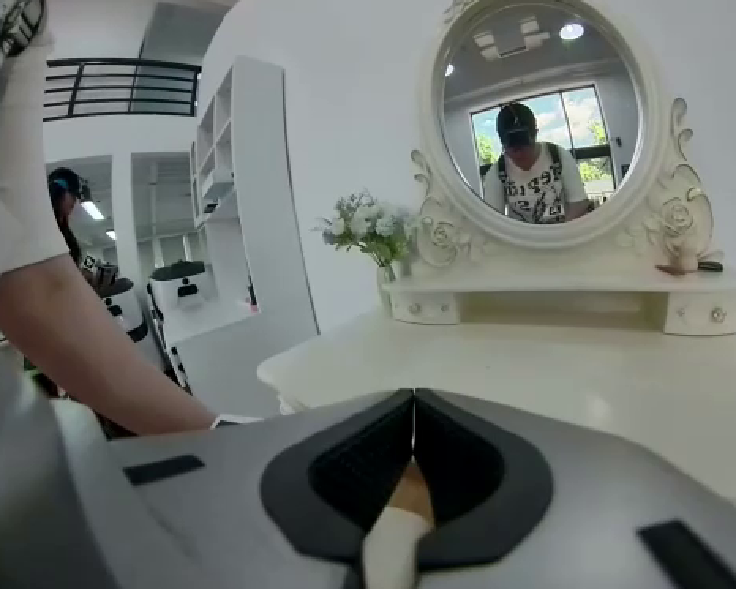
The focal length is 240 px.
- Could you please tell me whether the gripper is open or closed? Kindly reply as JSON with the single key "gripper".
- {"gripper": "closed"}
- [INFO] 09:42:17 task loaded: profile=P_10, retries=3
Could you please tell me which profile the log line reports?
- Profile P_10
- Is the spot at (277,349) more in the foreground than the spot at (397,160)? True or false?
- False
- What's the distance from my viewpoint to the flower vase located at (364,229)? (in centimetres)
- 55.2 centimeters
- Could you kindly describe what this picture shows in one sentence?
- A gripper with black fingers is in front of a white dressing table with an ornate round mirror, a vase of pale flowers beside it, and a person wearing a cap reflected in the glass.
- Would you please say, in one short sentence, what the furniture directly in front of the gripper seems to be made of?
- It seems to be made of painted wood.
